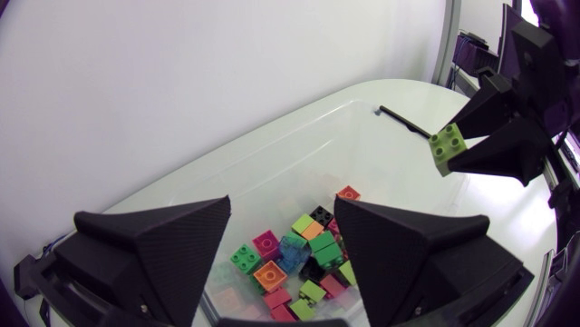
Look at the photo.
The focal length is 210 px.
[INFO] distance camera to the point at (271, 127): 525 mm.
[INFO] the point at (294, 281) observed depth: 246 mm.
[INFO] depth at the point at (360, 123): 274 mm.
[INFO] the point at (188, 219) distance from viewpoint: 65 mm.
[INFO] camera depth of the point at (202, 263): 71 mm.
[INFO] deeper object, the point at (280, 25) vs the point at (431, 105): The point at (431, 105).
